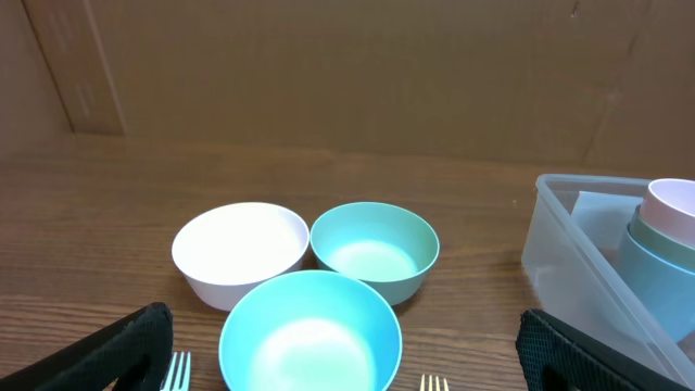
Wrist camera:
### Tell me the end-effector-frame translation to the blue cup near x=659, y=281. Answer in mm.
230 mm right; 98 mm down; 134 mm forward.

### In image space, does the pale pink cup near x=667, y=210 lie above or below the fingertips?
Above.

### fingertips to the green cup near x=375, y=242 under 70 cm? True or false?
True.

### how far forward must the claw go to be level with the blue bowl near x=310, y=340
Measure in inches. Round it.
Around 5 in.

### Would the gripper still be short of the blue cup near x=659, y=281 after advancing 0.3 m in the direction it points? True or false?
False.

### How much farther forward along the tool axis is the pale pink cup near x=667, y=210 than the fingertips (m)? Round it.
Around 0.15 m.

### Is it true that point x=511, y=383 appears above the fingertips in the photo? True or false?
False.

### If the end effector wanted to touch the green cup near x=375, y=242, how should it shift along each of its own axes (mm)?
29 mm right; 143 mm down; 254 mm forward.

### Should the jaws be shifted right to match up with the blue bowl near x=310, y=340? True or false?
False.

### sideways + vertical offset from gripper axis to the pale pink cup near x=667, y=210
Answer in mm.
225 mm right; 44 mm down.

